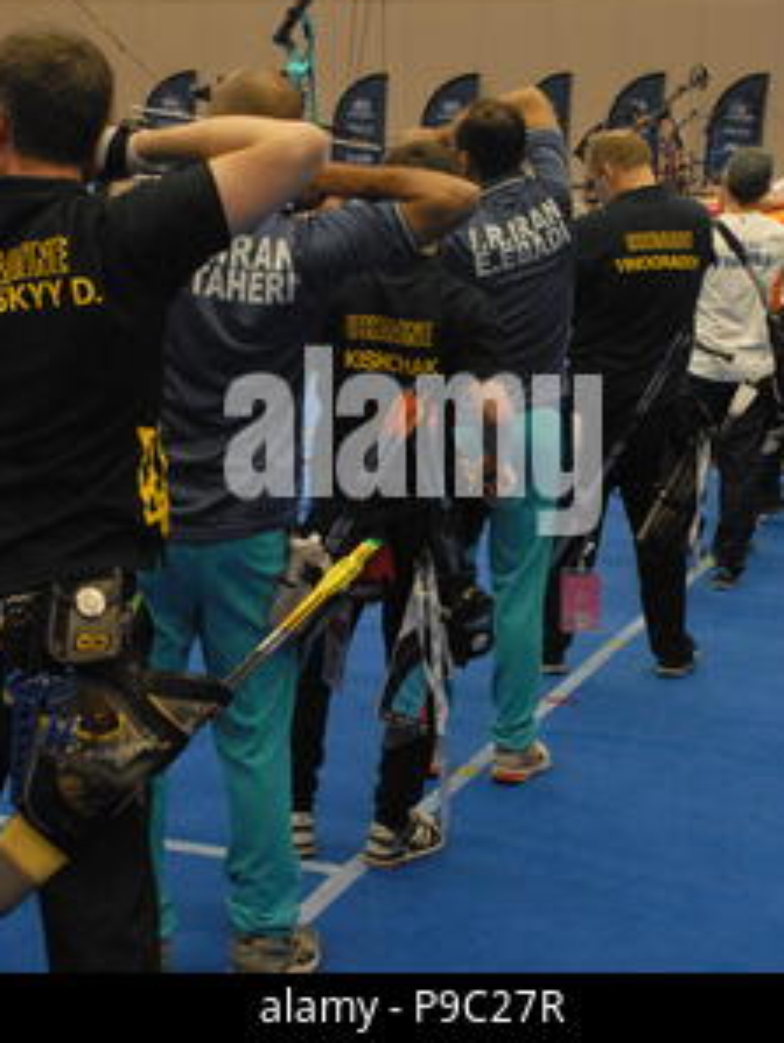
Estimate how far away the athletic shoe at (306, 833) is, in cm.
389.0
